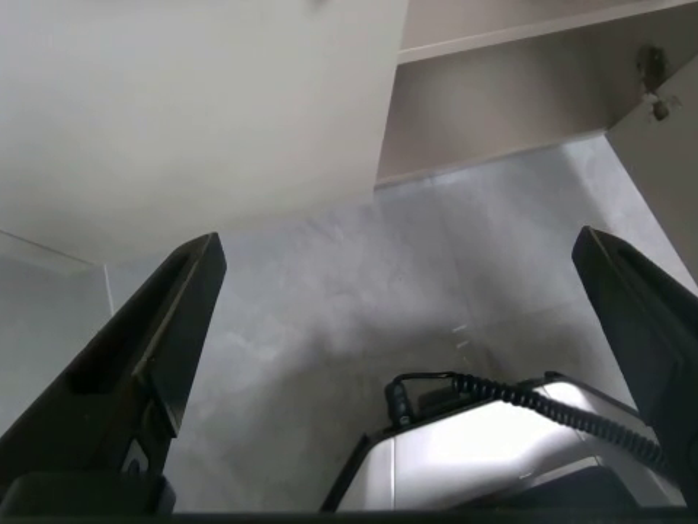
**dist the point at (x=262, y=261) to the grey floor located at (x=339, y=322)? Use cm.**
About 15.0 cm apart.

**Which is farther from the spot the photo was taken from, the point at (x=461, y=121) or the point at (x=394, y=454)?**
The point at (x=461, y=121) is farther.

**Which one is closer to the lens, the grey floor located at (x=339, y=322) or the point at (x=669, y=82), in this image?**
The point at (x=669, y=82), it seems.

**I want to know how far the point at (x=669, y=82) is from the point at (x=194, y=172). Use cm.**
About 54.0 cm, straight-line.

**Now find how far the point at (x=505, y=402) is from the point at (x=394, y=454). Use cm.**
Around 12.2 cm.

**Compute the depth of the point at (x=262, y=261) in camera coordinates. Use cm.**
Roughly 73.2 cm from the viewpoint.

**From where this photo was taken, how far away is the point at (x=505, y=402)? Use cm.**
46.7 cm or so.

**Estimate the real-world distance between the point at (x=461, y=121) and the point at (x=18, y=96). Use cm.**
Roughly 52.2 cm.

